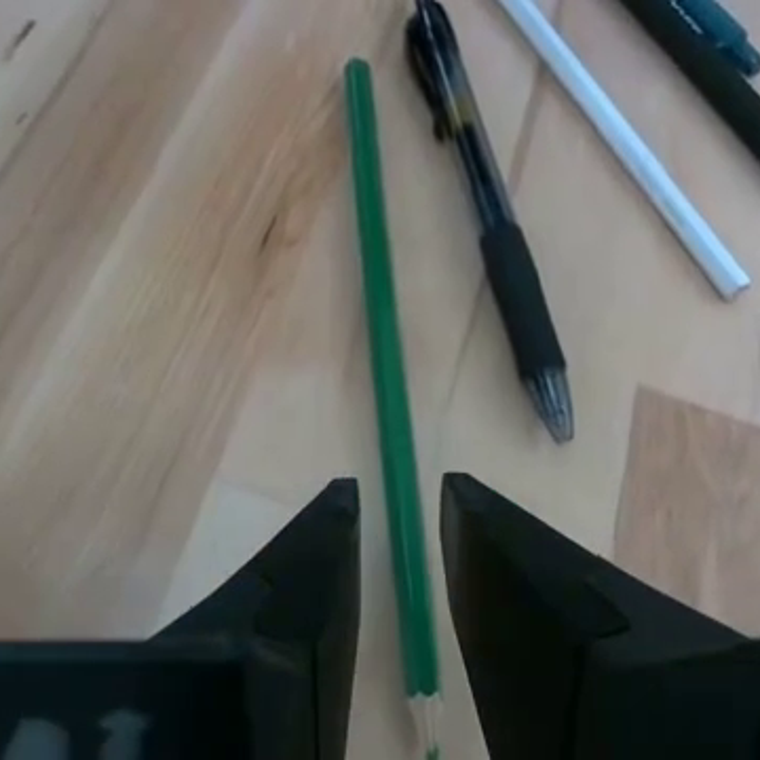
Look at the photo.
right of the claw: the black pen at 433,43?
Yes
How far must the jaws travel forward to reach the level of the green pencil (inches)? Reply in plain English.
Ignoring sideways offset, the green pencil is ahead of the fingertips along the tool axis by 3.2 inches.
What's the left-right and up-down distance between where the gripper is pointing and the green pencil (inches)? Reply in plain English.
Getting the TCP in line with the green pencil takes 0.0 inches left and 1.4 inches up.
